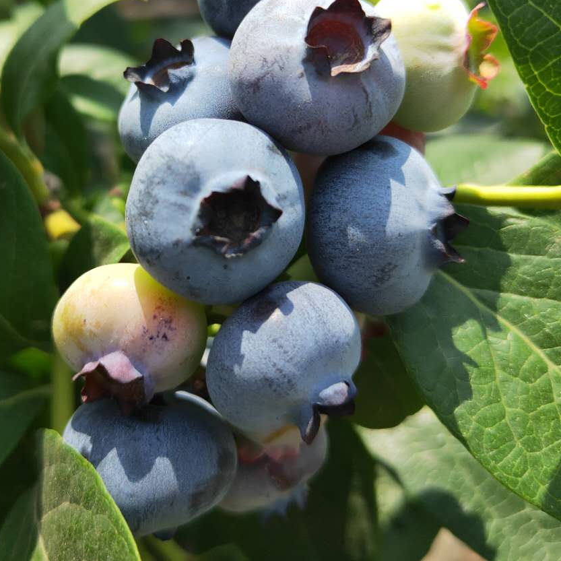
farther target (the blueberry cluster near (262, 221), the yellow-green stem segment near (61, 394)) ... yellow-green stem segment
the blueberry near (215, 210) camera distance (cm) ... 9.9
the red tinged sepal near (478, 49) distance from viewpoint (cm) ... 11.8
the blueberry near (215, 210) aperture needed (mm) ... 16
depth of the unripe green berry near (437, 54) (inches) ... 4.5
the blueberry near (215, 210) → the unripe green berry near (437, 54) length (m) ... 0.031
